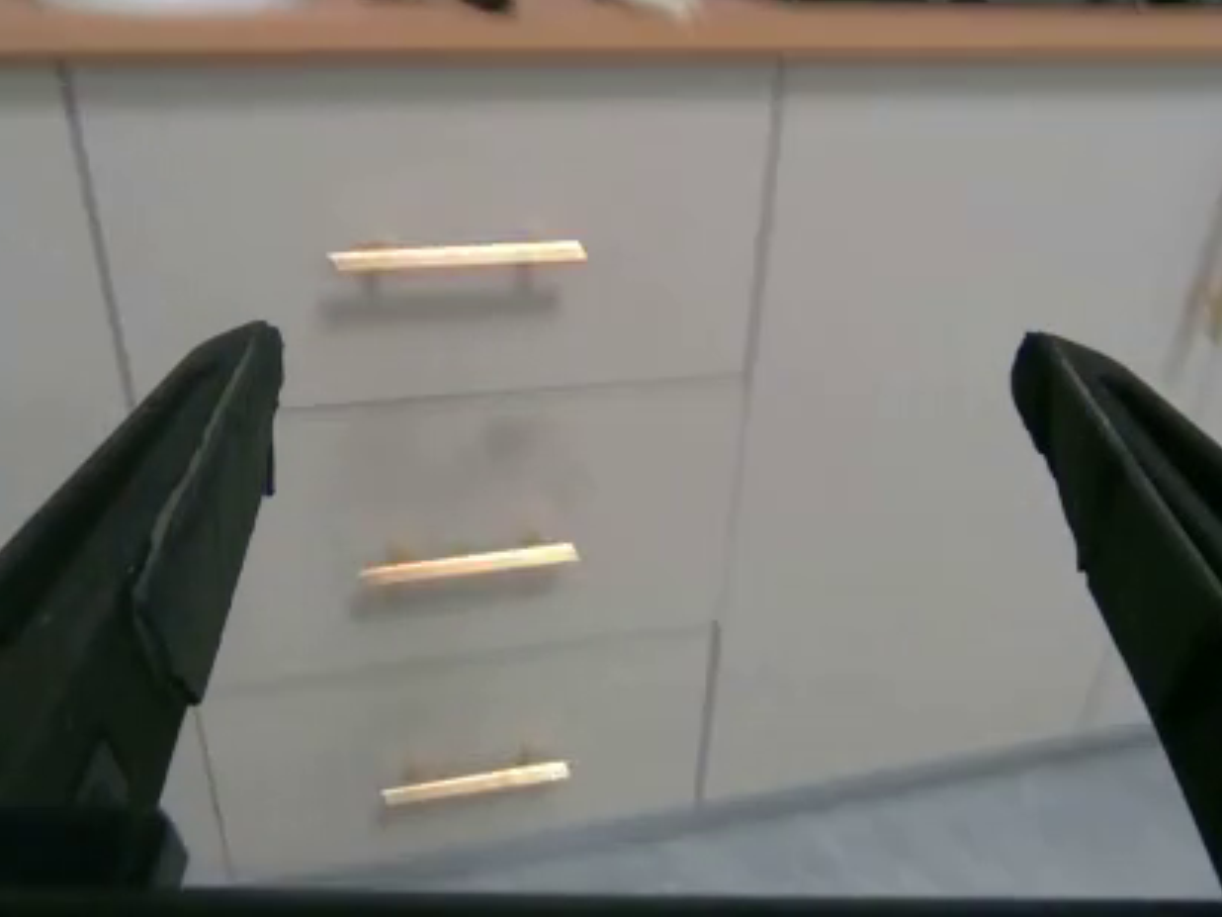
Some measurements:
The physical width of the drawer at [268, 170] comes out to 20.1 cm.
